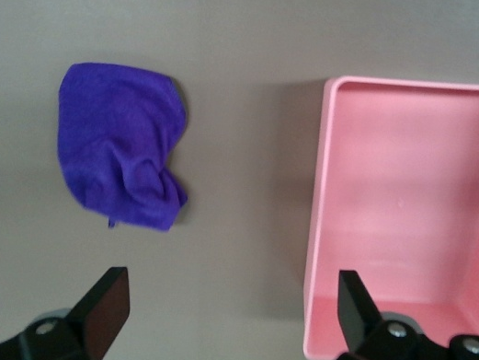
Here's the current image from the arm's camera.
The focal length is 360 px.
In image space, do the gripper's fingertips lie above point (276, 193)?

no

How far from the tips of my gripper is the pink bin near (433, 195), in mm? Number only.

371

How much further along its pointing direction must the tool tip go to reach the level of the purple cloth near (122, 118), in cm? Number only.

26.5

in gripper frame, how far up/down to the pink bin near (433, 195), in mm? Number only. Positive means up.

-36

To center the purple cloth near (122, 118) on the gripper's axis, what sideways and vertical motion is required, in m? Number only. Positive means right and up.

-0.149, 0.063

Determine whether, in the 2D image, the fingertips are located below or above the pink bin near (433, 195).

below

